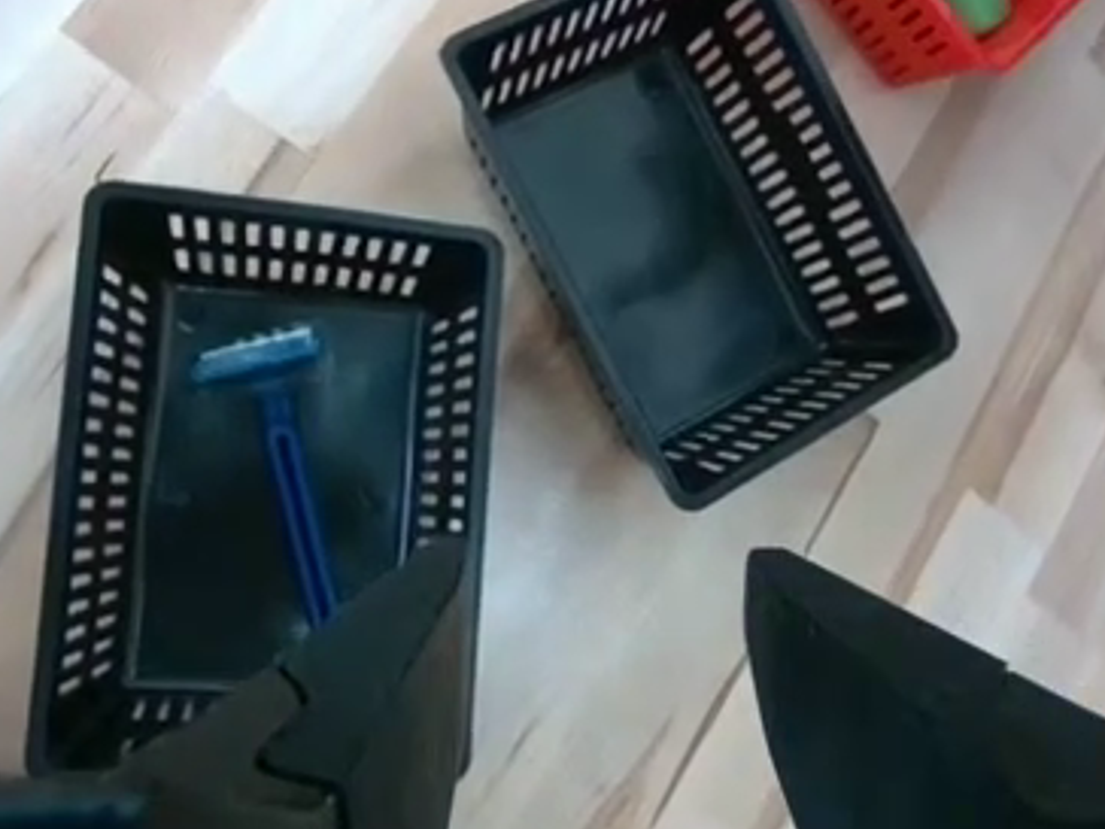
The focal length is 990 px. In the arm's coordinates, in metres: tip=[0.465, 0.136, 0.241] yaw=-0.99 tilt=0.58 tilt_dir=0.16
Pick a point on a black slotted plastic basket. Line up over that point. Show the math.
Black slotted plastic basket: at (204, 557)
Where the gripper would land: (380, 590)
Error right in the image ≈ -0.055 m
Error up in the image ≈ 0.010 m
Image right, in the arm's axes = (cos(yaw), sin(yaw)) = (cos(-0.99), sin(-0.99)) = (0.549, -0.836)
Image up, in the arm's axes = (-sin(yaw), cos(yaw)) = (0.836, 0.549)
Move = error right × image right + error up × image up = -0.055 × (0.549, -0.836) + 0.010 × (0.836, 0.549) = (-0.022, 0.051) m
Target = tip + move = (0.465, 0.136) + (-0.022, 0.051) = (0.443, 0.187) m
Length of the move = √((-0.022)² + 0.051²) = 0.056 m
Lined up before moving (within 0.02 m)? 0.056 ≥ 0.02, so no
